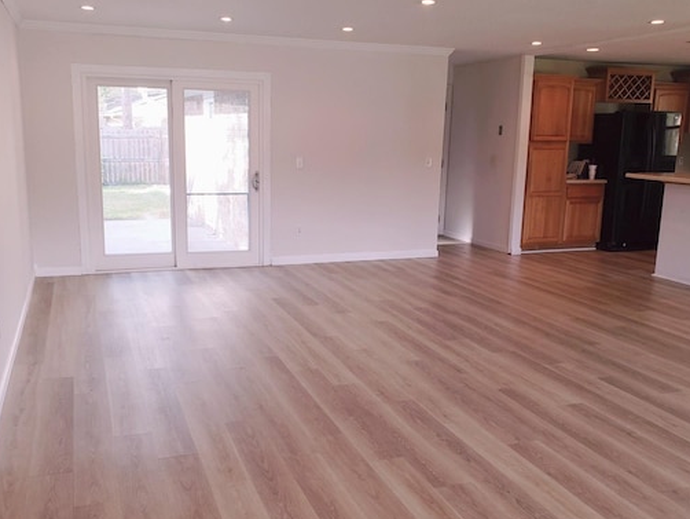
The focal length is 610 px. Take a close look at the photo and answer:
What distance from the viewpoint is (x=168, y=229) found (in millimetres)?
6716

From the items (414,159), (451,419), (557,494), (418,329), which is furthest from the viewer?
(414,159)

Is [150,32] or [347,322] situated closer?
[347,322]

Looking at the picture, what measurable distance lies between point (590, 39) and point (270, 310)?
14.7 ft

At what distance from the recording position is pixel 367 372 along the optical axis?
3957 mm

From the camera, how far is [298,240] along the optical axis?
720cm

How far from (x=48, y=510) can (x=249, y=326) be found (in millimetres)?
2478

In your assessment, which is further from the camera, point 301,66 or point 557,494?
point 301,66

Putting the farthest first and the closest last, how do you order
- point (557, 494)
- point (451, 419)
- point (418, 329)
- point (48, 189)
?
point (48, 189) → point (418, 329) → point (451, 419) → point (557, 494)

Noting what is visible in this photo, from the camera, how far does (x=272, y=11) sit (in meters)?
5.21

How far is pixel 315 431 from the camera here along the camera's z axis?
3.14 m

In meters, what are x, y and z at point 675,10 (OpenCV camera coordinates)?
(2.67, -2.01, 5.05)

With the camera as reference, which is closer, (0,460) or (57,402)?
(0,460)

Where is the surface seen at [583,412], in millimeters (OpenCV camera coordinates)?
(1326, 850, 3456)

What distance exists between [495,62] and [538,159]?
4.68 feet

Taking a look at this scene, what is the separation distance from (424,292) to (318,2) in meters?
2.85

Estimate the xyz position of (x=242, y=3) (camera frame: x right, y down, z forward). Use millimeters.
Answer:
(-821, -2046, 4879)

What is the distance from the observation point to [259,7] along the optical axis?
5.04m

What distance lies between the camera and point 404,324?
16.5 ft

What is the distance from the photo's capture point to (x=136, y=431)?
307 centimetres

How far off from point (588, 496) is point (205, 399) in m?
2.02

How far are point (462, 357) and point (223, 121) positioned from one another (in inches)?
153

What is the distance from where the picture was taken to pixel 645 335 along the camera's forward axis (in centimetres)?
488
